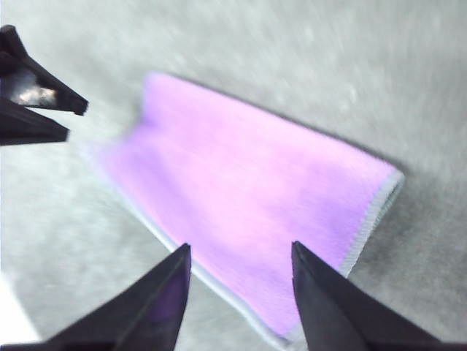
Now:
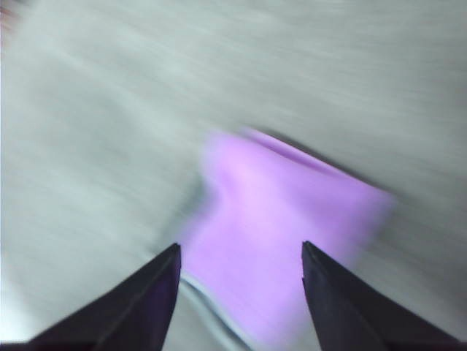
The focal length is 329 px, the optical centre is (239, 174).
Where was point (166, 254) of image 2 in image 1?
on the gripper
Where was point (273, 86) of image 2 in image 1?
[176, 45]
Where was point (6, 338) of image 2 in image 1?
out of view
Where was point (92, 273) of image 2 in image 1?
[44, 222]
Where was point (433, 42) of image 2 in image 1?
out of view
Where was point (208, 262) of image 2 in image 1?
[126, 183]
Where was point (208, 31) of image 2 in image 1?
[131, 15]
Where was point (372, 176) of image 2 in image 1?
[240, 94]
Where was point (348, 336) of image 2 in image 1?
on the gripper
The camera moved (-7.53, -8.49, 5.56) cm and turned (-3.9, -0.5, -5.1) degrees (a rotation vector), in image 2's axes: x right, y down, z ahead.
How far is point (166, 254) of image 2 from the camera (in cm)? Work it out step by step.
In image 1: it moves with the camera, so can't triangulate
Depth: about 11.3 cm
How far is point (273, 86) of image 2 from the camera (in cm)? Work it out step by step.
In image 1: (176, 45)
Lens distortion: small
With the camera's turn undone = (176, 45) rotated by (3.9, 0.5, 5.1) degrees = (190, 13)
Disparity in x = 190 - 273 = -83 px
Pixels from centre = 190 - 239 = -49 px
Depth = (focal length * move right - pixels from centre * move ahead) / disparity = (329 * (-7.53) - (-49) * 5.56) / (-83) = (-2477.37 - (-272.44)) / (-83) = -2204.93 / (-83) = 26.6 cm
